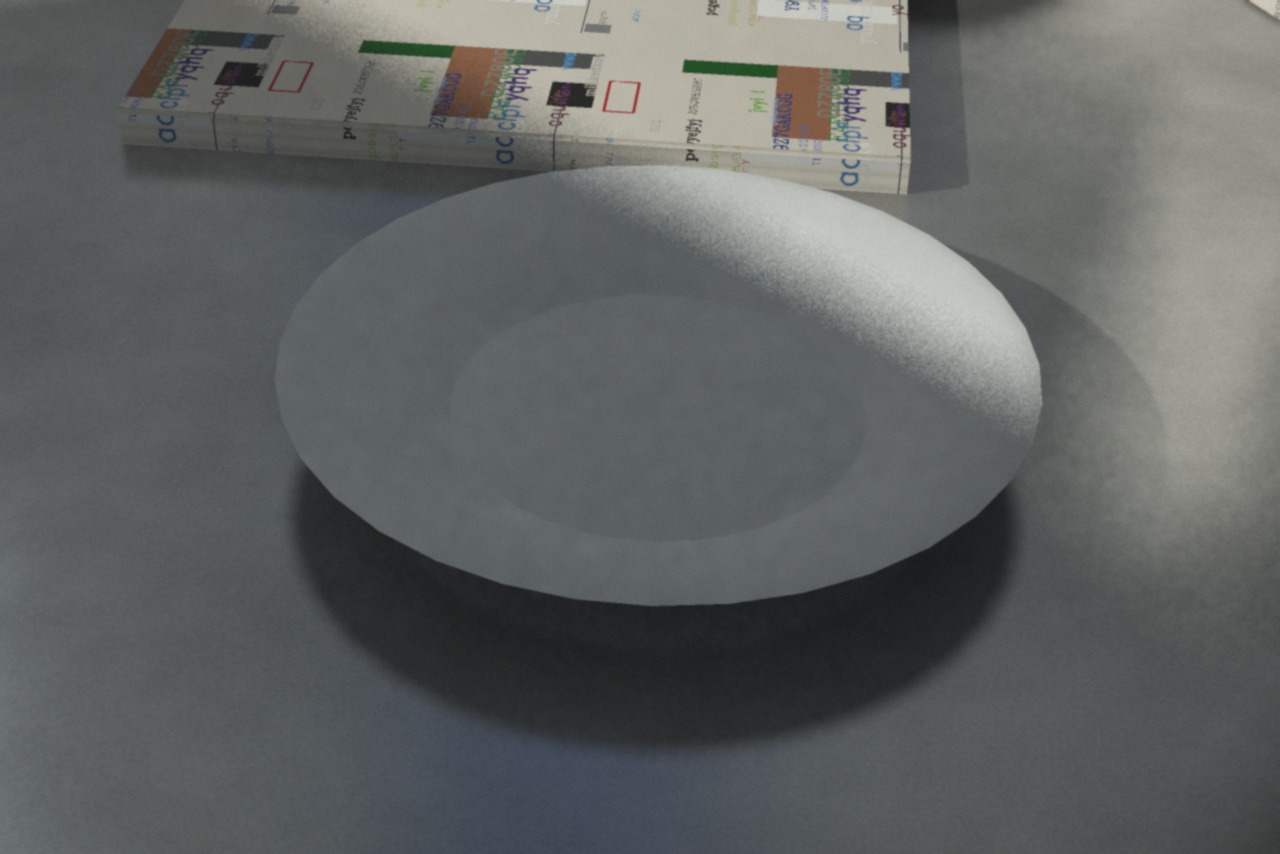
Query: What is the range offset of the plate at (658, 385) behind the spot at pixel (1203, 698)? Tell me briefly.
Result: My estimate is 0.063 meters.
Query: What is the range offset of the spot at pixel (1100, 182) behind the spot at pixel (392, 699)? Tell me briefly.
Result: My estimate is 0.145 meters.
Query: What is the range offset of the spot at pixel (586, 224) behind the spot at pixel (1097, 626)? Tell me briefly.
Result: My estimate is 0.083 meters.
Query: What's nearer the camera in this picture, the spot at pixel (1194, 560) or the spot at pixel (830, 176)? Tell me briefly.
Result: The spot at pixel (1194, 560) is closest.
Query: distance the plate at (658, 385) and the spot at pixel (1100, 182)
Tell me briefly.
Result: The distance is about 0.140 meters.
